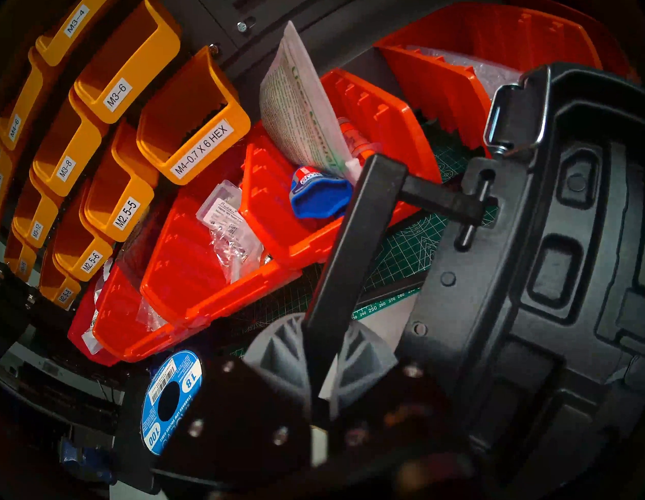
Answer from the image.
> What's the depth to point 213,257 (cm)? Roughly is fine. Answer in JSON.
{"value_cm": 23}
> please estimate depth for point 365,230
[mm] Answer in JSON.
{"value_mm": 88}
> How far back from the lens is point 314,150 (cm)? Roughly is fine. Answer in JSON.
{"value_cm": 17}
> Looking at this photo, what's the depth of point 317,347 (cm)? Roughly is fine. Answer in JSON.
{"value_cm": 9}
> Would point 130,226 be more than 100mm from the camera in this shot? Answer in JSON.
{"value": true}
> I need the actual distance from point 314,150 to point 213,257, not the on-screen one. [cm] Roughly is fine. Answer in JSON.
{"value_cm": 13}
